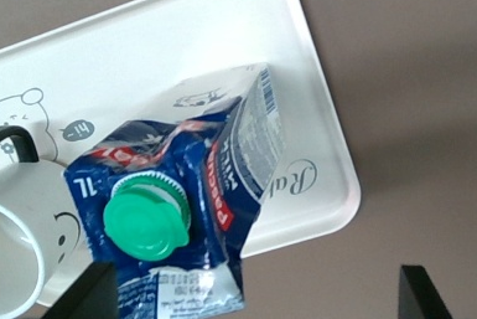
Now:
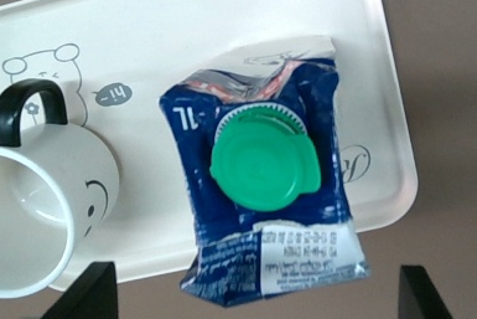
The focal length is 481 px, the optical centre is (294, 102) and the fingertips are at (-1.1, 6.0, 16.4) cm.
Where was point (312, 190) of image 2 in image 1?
[184, 244]
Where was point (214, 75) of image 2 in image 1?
[138, 127]
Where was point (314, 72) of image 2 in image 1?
[187, 141]
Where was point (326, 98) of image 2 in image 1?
[194, 165]
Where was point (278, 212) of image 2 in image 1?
[164, 261]
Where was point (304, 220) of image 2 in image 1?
[186, 265]
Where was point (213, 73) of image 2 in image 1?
[137, 125]
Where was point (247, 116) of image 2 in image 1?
[129, 185]
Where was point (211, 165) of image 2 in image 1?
[105, 227]
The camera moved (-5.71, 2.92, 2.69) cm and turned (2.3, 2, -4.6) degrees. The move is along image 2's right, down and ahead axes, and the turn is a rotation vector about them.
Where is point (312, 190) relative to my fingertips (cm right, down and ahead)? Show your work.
In image 1: (184, 244)
Lens distortion: small
With the camera's turn undone = (184, 244) rotated by (-2.3, -2, 4.6) degrees = (153, 256)
Disparity in x = 153 - 312 = -159 px
Pixels from centre = 153 - 294 = -141 px
Depth = (focal length * move right - pixels from centre * move ahead) / disparity = (481 * (-5.71) - (-141) * 2.69) / (-159) = (-2746.51 - (-379.29)) / (-159) = -2367.22 / (-159) = 14.9 cm
Right of the camera = (x - centre x) * depth / focal length = (312 - 294) * 14.9 / 481 = 0.6 cm
Down from the camera = (y - centre y) * depth / focal length = (190 - 102) * 14.9 / 481 = 2.7 cm
Offset = (right, down, depth) - fingertips = (0.6, 2.7, 14.9) - (-1.1, 6.0, 16.4) = (1.7, -3.3, -1.5) cm
Between the fingers? no
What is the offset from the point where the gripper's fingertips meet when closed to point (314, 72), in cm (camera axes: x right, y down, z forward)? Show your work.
In image 1: (187, 141)
Lens distortion: small
With the camera's turn undone = (187, 141) rotated by (-2.3, -2, 4.6) degrees = (165, 151)
Disparity in x = 165 - 314 = -149 px
Pixels from centre = 165 - 294 = -129 px
Depth = (focal length * move right - pixels from centre * move ahead) / disparity = (481 * (-5.71) - (-129) * 2.69) / (-149) = (-2746.51 - (-347.01)) / (-149) = -2399.5 / (-149) = 16.1 cm
Right of the camera = (x - centre x) * depth / focal length = (314 - 294) * 16.1 / 481 = 0.7 cm
Down from the camera = (y - centre y) * depth / focal length = (72 - 102) * 16.1 / 481 = -1.0 cm
Offset = (right, down, depth) - fingertips = (0.7, -1.0, 16.1) - (-1.1, 6.0, 16.4) = (1.8, -7.0, -0.3) cm
Between the fingers? no
